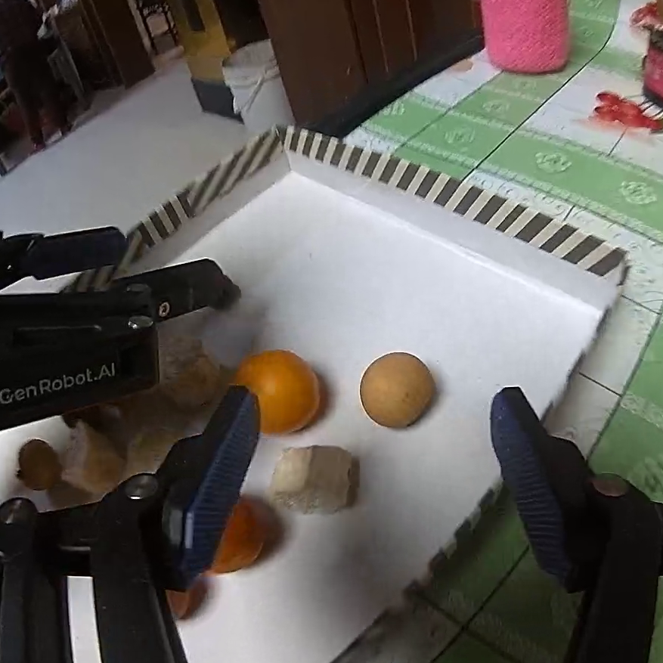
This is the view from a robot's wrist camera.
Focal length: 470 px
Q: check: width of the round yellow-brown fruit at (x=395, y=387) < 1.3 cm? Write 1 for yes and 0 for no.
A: 0
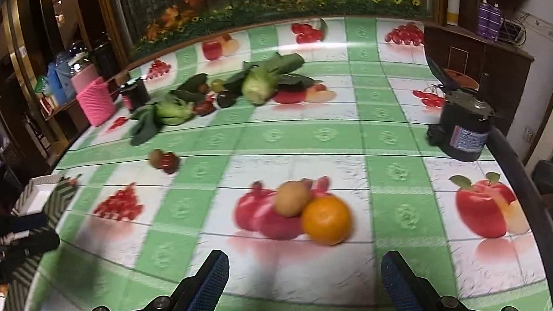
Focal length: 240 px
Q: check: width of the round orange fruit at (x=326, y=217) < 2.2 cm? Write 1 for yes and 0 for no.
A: 0
